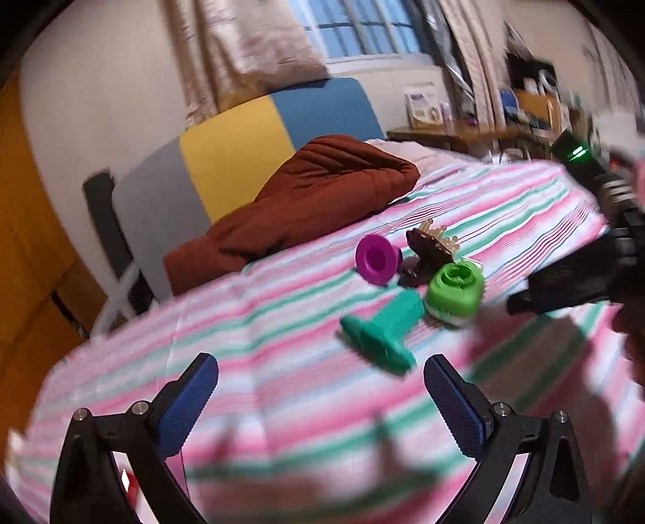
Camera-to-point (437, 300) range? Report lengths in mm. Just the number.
195
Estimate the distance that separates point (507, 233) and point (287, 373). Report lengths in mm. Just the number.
334
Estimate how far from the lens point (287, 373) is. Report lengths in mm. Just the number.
212
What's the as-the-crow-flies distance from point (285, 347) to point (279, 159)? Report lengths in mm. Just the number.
762
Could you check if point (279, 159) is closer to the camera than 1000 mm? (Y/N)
Y
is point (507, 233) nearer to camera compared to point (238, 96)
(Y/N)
Y
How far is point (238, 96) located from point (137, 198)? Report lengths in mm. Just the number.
567
